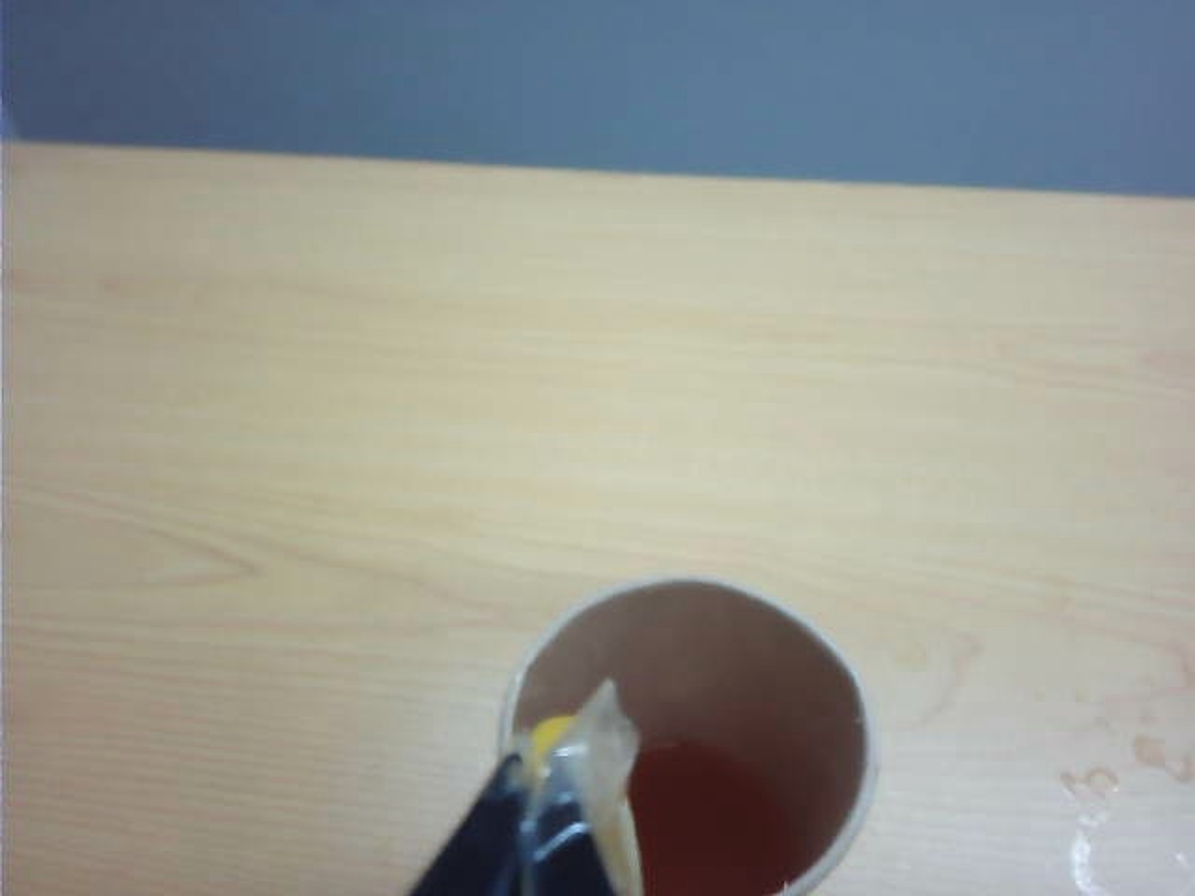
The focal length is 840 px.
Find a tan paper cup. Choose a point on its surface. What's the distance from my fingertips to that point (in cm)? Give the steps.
Where the fingertips would meet: pixel (530, 789), depth ~ 9.5 cm
Tan paper cup: pixel (712, 663), depth ~ 20.3 cm
Ahead = object depth - fingertip depth = 20.3 - 9.5 = 10.8 cm
Right of the fingertips ~ 3.3 cm
Down from the fingertips ~ 1.3 cm
Straight-line distance = sqrt(ahead**2 + right**2 + down**2) = sqrt(10.8**2 + 3.3**2 + 1.3**2) = 11.4 cm
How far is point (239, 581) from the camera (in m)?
0.321
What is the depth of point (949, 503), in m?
0.343
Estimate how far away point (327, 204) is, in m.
0.565
